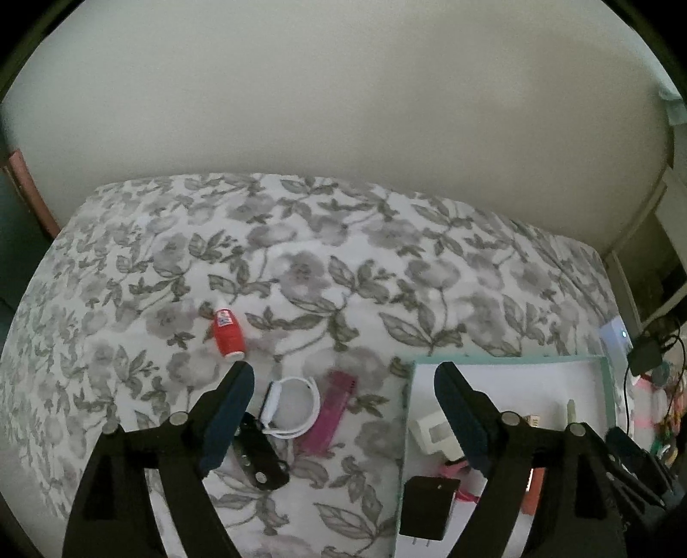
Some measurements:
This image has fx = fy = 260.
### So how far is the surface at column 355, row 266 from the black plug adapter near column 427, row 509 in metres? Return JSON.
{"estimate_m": 0.261}

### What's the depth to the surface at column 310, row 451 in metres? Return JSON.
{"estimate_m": 0.201}

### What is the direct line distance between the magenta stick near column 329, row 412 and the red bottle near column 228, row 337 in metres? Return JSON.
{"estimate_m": 0.120}

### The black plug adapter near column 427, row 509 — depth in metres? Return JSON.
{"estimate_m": 0.142}

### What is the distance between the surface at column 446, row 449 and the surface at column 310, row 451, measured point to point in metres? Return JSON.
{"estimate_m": 0.117}

